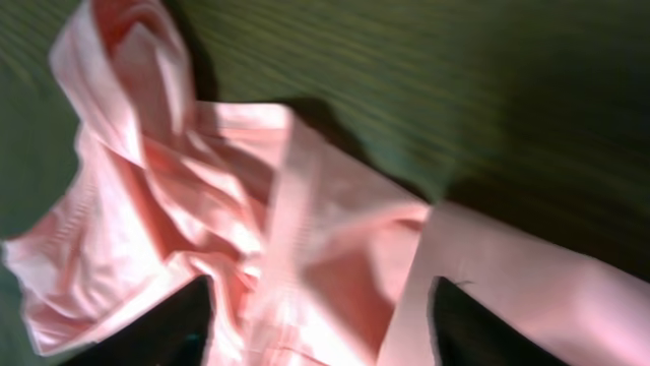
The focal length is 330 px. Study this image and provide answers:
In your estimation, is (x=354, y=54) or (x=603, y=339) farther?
(x=354, y=54)

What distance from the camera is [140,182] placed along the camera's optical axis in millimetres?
200

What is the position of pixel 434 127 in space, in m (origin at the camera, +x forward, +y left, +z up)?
(0.158, -0.054, 0.026)

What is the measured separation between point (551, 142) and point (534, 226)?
37 millimetres

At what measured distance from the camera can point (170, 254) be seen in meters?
0.20

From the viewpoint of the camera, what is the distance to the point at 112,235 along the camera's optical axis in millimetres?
223

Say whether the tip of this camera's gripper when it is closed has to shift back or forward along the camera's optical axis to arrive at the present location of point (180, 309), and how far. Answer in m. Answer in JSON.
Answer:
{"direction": "back", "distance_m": 0.021}

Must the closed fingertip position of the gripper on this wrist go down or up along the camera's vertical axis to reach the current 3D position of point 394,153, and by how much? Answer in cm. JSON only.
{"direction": "up", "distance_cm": 4.9}

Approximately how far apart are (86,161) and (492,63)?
0.28 meters

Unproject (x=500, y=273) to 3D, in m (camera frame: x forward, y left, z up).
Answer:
(0.129, -0.070, -0.036)

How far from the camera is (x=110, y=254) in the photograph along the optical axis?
0.781 ft

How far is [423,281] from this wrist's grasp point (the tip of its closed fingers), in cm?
5.9

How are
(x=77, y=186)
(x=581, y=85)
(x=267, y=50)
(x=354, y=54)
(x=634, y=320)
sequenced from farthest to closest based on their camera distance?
(x=77, y=186)
(x=267, y=50)
(x=354, y=54)
(x=581, y=85)
(x=634, y=320)

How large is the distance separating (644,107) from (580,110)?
20 mm

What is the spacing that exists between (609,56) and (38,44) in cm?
39.5

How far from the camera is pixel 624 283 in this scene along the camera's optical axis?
11.8 cm

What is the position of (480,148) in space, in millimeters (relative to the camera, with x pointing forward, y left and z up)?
(151, -73, 15)

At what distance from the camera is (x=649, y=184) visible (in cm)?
12.8

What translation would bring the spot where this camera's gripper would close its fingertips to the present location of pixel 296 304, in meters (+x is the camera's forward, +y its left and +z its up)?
(0.049, 0.011, -0.019)

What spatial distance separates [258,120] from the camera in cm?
19.3

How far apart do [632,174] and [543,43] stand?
6.4 centimetres

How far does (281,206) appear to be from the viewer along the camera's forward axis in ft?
0.48

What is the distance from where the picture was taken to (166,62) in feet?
0.65

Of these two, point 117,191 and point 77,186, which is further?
point 77,186

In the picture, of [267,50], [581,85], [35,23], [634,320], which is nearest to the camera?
[634,320]

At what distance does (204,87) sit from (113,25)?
0.07m

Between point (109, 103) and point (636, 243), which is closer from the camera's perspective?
point (636, 243)
